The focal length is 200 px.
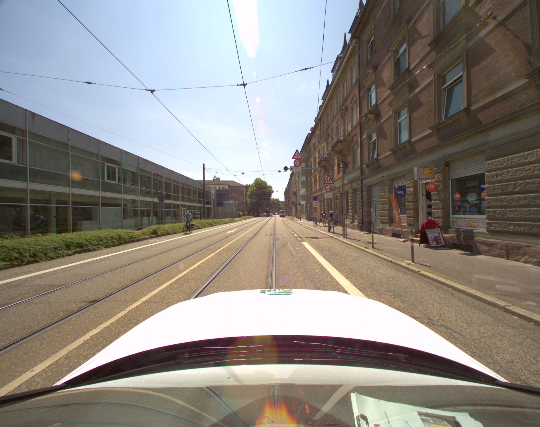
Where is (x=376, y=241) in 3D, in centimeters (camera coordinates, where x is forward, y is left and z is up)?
(1018, -517, -146)

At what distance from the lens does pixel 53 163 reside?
1227 cm

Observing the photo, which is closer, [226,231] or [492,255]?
[492,255]

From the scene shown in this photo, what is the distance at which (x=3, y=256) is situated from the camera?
623 centimetres

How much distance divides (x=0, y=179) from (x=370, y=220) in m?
20.8

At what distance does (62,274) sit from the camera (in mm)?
5359

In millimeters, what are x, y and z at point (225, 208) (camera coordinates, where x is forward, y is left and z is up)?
(54855, 13000, 938)

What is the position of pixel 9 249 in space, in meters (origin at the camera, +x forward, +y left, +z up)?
(6.45, 8.46, -1.18)

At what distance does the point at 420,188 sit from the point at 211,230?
16.3m

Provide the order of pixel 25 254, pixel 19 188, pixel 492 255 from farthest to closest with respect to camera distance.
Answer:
pixel 19 188
pixel 25 254
pixel 492 255

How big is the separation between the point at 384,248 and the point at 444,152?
436 cm

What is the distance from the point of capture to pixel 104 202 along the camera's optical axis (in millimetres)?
16957

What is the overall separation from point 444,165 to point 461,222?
224 cm

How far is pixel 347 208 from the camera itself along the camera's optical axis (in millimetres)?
19109

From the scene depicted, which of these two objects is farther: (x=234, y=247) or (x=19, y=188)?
(x=19, y=188)

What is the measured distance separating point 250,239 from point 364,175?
31.9 feet

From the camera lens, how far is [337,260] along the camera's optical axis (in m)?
6.71

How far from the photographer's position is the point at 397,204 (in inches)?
398

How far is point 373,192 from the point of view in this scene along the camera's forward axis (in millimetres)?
14180

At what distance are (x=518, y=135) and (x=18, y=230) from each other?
27.3 m

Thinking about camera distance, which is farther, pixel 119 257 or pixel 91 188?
pixel 91 188

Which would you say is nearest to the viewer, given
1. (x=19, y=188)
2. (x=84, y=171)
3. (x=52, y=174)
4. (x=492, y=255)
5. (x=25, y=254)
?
(x=492, y=255)

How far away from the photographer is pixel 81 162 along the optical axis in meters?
14.0
